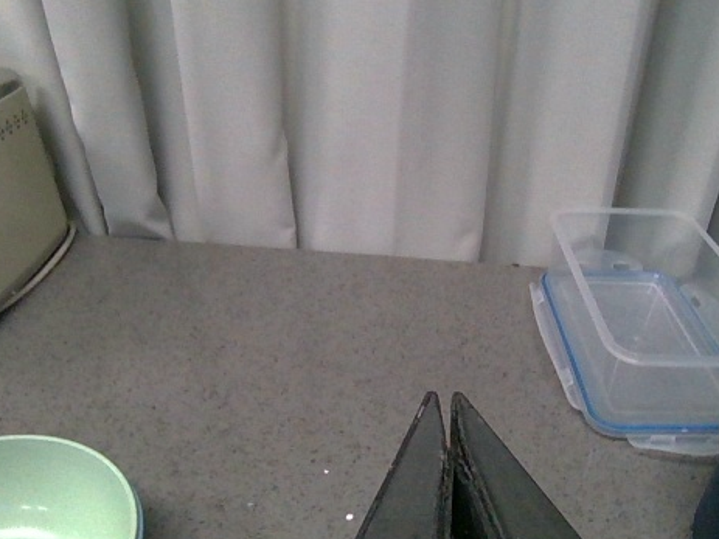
farthest of the spot at [457, 351] and the spot at [241, 445]: The spot at [457, 351].
the spot at [687, 353] observed depth: 0.504 m.
the spot at [483, 121] distance from lens: 0.558 m.
farther from viewpoint the spot at [17, 184] vs the spot at [300, 511]: The spot at [17, 184].
the spot at [241, 445] to the spot at [483, 121] straight line: 0.345 m.
range the spot at [687, 353] to the spot at [457, 351]: 0.191 m.
